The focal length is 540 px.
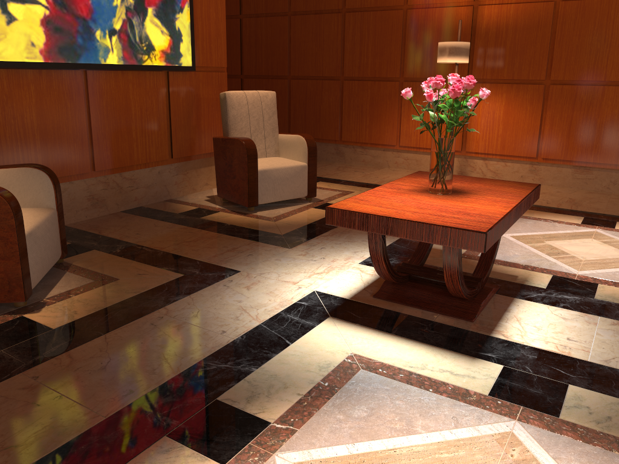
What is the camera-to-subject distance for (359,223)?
92.6 inches

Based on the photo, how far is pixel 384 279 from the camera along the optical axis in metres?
2.74

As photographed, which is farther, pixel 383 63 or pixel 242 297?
pixel 383 63

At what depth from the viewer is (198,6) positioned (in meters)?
4.76

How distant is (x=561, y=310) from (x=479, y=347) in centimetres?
66

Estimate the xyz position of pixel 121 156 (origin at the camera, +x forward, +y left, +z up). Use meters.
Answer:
(4.30, 1.51, 0.43)

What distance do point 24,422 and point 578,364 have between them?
2059 millimetres

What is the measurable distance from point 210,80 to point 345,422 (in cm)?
392

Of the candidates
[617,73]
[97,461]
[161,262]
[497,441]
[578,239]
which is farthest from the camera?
[617,73]

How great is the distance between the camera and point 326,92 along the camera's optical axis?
22.5ft

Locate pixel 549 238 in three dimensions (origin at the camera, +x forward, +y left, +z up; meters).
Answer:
(3.82, -1.71, -0.20)

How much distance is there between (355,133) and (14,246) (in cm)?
484

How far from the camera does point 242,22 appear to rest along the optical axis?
7370 mm

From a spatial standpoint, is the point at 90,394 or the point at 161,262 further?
the point at 161,262

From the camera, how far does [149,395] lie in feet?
6.26

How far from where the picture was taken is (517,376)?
2.06 metres

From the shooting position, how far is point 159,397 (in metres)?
1.89

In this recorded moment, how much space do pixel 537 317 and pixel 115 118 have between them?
3.31 metres

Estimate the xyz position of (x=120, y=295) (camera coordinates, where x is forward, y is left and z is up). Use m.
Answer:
(2.76, 0.97, -0.44)

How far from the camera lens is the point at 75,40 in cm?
375

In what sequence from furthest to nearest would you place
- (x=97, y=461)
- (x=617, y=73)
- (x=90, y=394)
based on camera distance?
(x=617, y=73) > (x=90, y=394) > (x=97, y=461)

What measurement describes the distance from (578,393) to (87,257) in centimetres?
275

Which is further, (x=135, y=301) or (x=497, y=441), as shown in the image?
(x=135, y=301)
